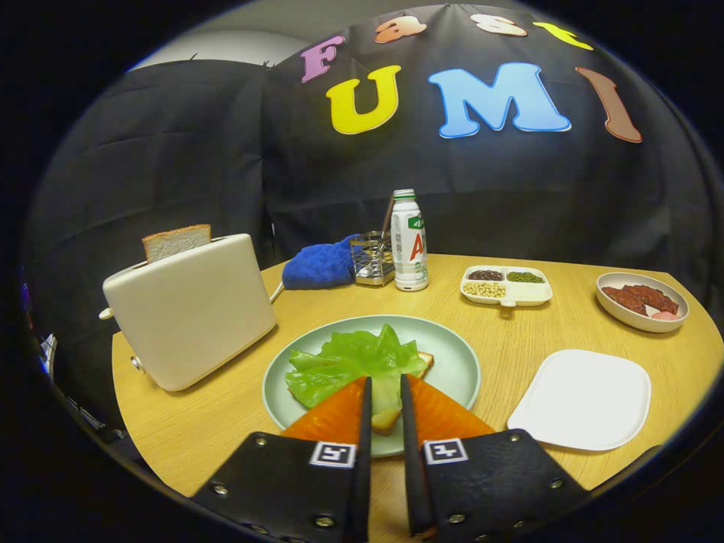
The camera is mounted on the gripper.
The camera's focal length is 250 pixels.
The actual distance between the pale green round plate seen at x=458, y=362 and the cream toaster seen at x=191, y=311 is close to 29.3 cm.
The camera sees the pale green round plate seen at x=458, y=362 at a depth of 21.4 cm.
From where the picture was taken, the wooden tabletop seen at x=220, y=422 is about 17.0 cm away.
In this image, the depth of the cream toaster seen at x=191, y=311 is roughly 22.9 cm.
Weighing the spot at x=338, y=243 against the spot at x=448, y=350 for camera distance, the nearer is the spot at x=448, y=350.
